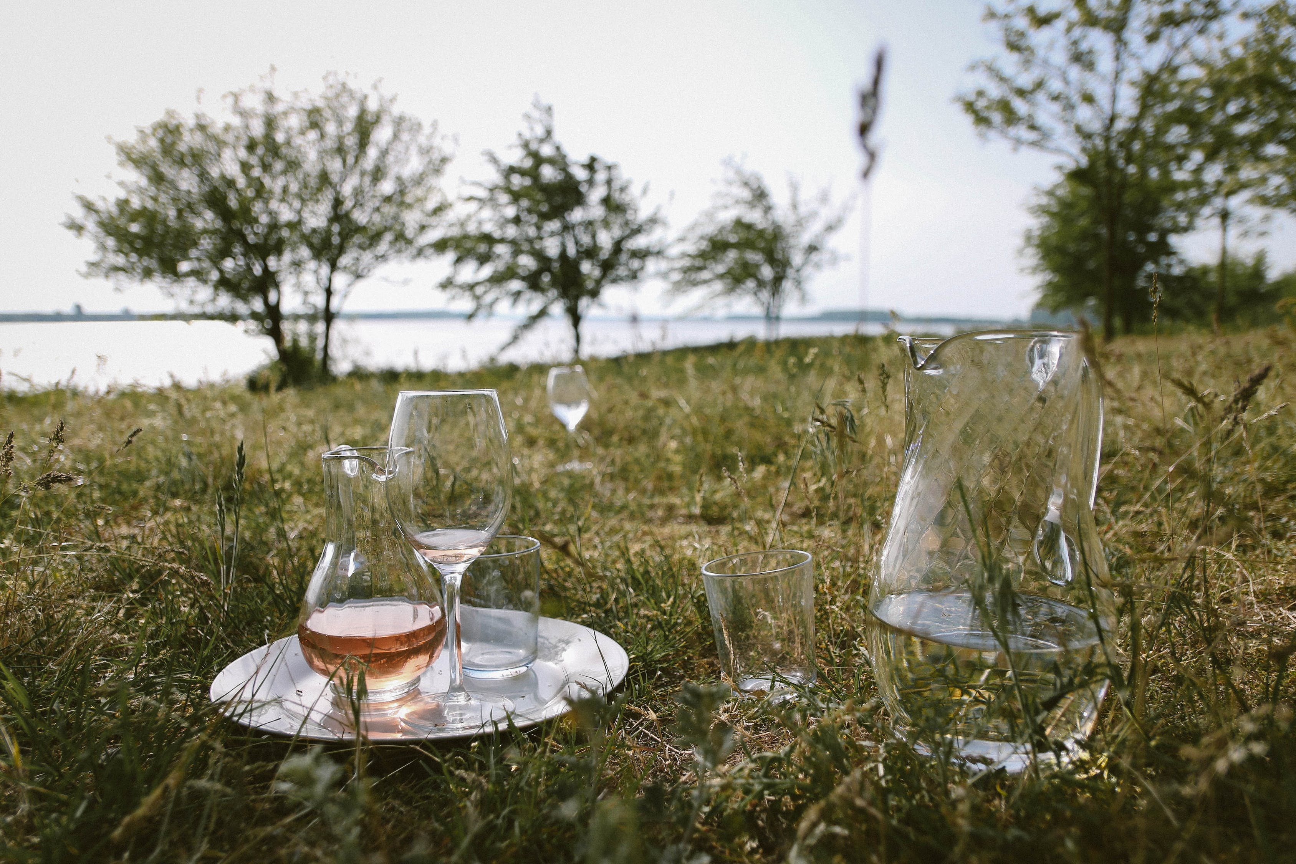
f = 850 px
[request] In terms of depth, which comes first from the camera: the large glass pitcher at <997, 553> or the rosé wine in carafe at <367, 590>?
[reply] the large glass pitcher
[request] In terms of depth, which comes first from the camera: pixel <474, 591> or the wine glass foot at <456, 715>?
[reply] the wine glass foot at <456, 715>
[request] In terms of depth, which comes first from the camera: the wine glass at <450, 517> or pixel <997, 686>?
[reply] pixel <997, 686>
